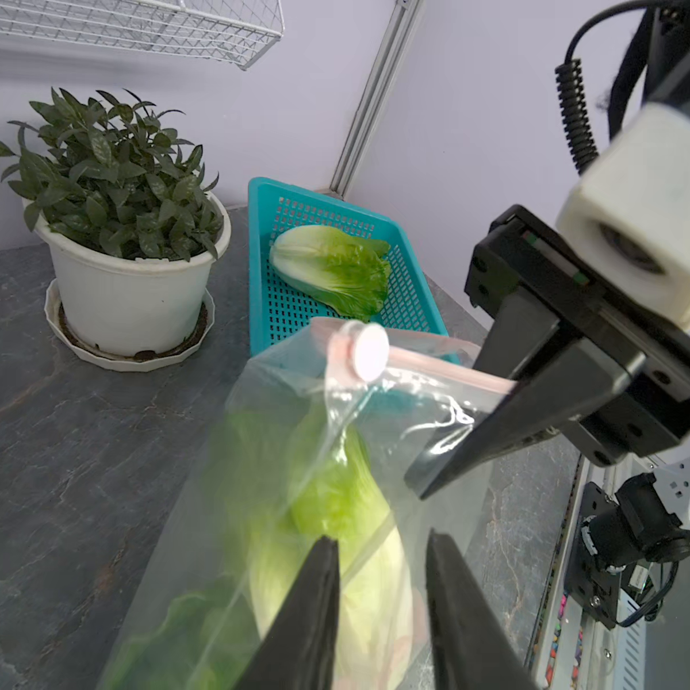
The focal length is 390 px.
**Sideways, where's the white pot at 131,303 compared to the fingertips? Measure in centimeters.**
22.8 left

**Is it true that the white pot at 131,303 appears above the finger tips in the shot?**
yes

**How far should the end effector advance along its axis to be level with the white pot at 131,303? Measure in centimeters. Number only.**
27.5

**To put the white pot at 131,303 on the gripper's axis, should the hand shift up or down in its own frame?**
down

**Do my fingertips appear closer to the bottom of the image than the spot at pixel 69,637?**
no

